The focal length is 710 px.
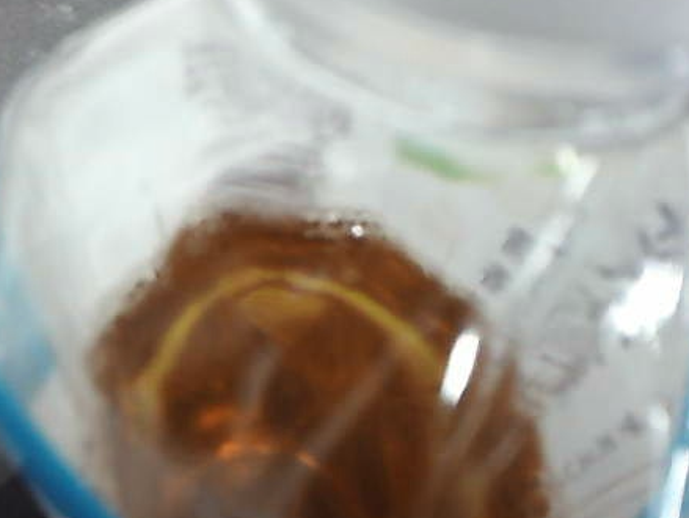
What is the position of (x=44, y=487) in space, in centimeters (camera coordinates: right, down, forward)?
(-3.9, 3.0, 9.2)

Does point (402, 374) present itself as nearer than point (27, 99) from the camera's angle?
Yes

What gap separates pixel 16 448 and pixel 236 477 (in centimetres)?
8.4

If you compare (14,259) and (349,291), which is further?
(349,291)

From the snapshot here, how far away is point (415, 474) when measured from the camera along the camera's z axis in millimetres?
235

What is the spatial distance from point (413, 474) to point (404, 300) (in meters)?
0.076

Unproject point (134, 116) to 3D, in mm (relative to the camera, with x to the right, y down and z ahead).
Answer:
(-92, -63, 307)

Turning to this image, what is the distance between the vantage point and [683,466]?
8.33 inches

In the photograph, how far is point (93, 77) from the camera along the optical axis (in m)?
0.311

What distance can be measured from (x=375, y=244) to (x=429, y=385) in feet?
0.228

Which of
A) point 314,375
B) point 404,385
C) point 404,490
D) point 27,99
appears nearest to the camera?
point 404,490

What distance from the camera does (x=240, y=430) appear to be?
250 millimetres

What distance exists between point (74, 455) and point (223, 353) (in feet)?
0.618

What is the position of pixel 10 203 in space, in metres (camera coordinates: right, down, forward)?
(-0.126, -0.021, 0.261)

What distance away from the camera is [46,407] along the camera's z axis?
225mm

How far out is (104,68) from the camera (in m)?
0.317

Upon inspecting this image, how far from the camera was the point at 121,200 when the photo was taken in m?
0.290

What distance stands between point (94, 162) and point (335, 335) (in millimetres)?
121

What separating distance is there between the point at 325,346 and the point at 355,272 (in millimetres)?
47

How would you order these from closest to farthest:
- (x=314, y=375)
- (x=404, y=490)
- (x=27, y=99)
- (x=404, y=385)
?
1. (x=404, y=490)
2. (x=404, y=385)
3. (x=314, y=375)
4. (x=27, y=99)

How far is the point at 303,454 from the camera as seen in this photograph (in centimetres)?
23.8

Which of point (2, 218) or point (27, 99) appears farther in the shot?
point (27, 99)

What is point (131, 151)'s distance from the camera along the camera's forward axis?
0.980 ft
